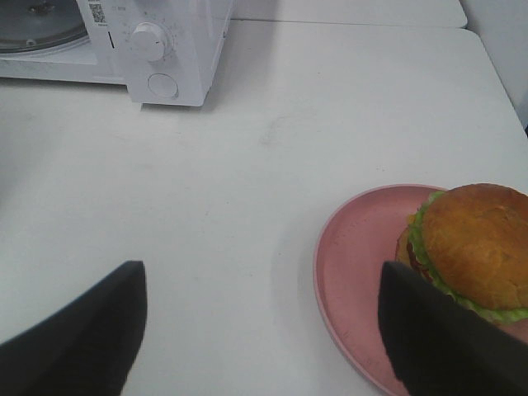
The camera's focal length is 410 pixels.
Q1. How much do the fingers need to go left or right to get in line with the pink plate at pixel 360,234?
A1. right 9.9 centimeters

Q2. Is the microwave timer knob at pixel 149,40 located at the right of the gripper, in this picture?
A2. no

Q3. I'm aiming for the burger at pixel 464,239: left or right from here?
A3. right

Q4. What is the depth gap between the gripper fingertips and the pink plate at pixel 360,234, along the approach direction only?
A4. roughly 25.6 centimeters

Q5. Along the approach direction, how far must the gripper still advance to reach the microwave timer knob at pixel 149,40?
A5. roughly 35.4 centimeters

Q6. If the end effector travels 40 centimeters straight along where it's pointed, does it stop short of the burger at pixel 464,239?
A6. no

